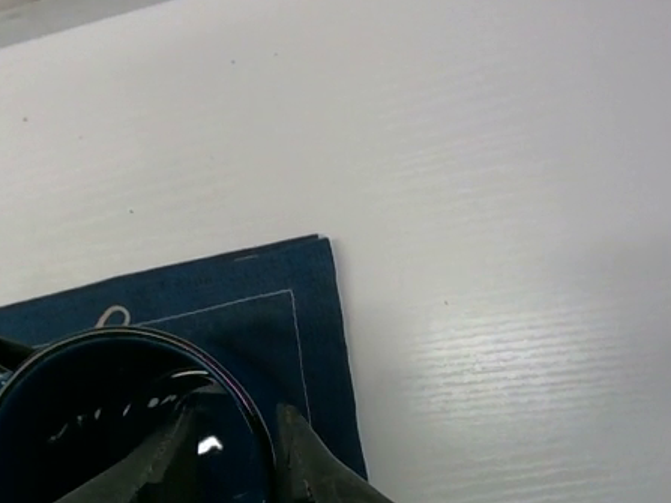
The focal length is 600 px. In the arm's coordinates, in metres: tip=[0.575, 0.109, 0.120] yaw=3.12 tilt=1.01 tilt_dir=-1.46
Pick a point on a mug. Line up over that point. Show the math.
Mug: pixel (71, 404)
Spot straight below the gripper: (236, 418)
Gap right in the picture ≈ -0.053 m
Gap up in the picture ≈ 0.004 m
Picture right, in the arm's axes = (cos(yaw), sin(yaw)) = (cos(3.12), sin(3.12)) = (-1.000, 0.022)
Picture up, in the arm's axes = (-sin(yaw), cos(yaw)) = (-0.022, -1.000)
Move = gap right × picture right + gap up × picture up = -0.053 × (-1.000, 0.022) + 0.004 × (-0.022, -1.000) = (0.053, -0.005) m
Target = tip + move = (0.575, 0.109) + (0.053, -0.005) = (0.628, 0.104) m
Distance to move = √(0.053² + (-0.005)²) = 0.053 m
Lined up before the move (within 0.02 m)? 0.053 ≥ 0.02, so no
